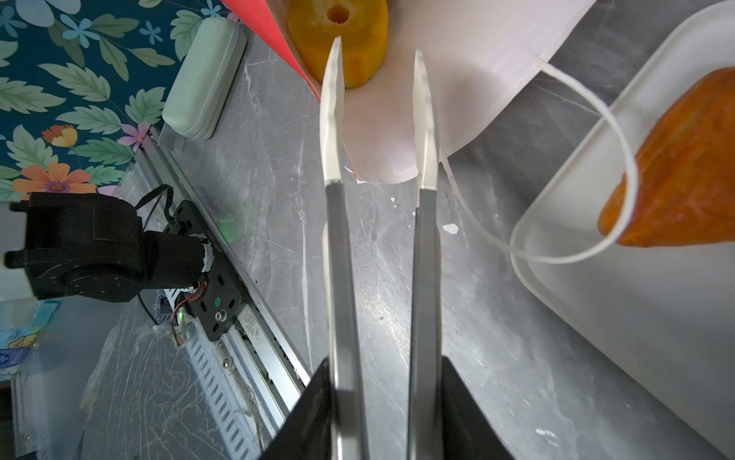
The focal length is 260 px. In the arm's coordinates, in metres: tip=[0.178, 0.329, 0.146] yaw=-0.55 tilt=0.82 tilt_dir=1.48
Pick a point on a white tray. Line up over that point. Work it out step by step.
White tray: pixel (649, 302)
Spot straight below the gripper: (382, 369)
Offset right in the picture ≈ 0.126 m
Offset up in the picture ≈ 0.018 m
Picture right, in the arm's axes = (cos(yaw), sin(yaw)) = (cos(-0.55), sin(-0.55)) = (0.853, -0.523)
Picture up, in the arm's axes = (-sin(yaw), cos(yaw)) = (0.523, 0.853)
Move = offset right * picture right + offset up * picture up = 0.126 * (0.853, -0.523) + 0.018 * (0.523, 0.853) = (0.117, -0.051) m
New position = tip + move = (0.178, 0.329) + (0.117, -0.051) = (0.295, 0.278) m
Distance to move = sqrt(0.117^2 + (-0.051)^2) = 0.128 m
Lined up before moving (within 0.02 m)? 0.128 >= 0.02, so no
